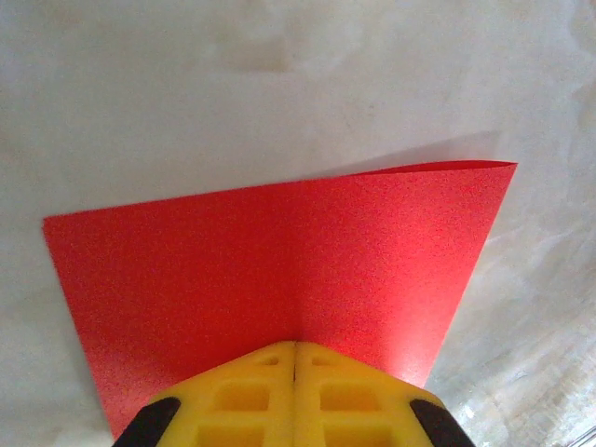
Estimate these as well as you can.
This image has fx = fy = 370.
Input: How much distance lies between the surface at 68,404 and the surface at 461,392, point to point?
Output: ~16.2 cm
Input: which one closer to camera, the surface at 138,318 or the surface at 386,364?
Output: The surface at 138,318
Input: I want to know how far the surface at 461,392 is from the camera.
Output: ~16.8 cm
